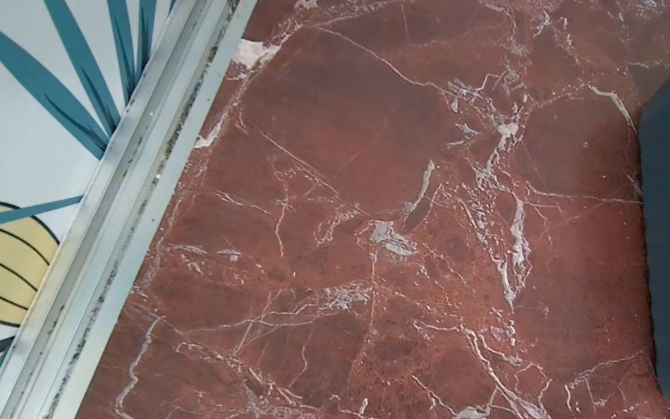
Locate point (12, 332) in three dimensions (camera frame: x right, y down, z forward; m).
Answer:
(-0.214, 0.080, 0.358)

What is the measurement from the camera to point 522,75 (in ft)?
1.069

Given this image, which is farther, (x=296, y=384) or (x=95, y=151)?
(x=95, y=151)

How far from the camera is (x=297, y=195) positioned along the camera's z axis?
318 mm

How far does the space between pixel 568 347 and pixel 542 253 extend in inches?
2.32

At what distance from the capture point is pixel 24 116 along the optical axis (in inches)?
12.37

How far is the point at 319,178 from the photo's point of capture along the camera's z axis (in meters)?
0.320

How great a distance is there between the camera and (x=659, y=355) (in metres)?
0.258

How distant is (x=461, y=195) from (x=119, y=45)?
26.0cm

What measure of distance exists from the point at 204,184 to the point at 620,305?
281 mm

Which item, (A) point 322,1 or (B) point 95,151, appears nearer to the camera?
(A) point 322,1

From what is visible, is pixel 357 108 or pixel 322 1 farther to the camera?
pixel 322 1

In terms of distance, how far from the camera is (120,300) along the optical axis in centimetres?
31.2

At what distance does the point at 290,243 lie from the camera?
0.311 metres

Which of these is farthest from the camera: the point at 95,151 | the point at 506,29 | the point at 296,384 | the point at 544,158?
the point at 95,151

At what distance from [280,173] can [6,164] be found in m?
0.152

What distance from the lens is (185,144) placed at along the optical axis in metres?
0.335

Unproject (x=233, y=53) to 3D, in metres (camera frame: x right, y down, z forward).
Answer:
(-0.065, -0.098, 0.347)

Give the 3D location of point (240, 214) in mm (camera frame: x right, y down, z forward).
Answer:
(-58, 4, 319)

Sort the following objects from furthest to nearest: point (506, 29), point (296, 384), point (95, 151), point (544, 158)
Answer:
point (95, 151), point (506, 29), point (544, 158), point (296, 384)

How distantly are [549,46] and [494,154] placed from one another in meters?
0.089

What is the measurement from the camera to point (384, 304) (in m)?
0.297

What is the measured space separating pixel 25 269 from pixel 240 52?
19.7cm
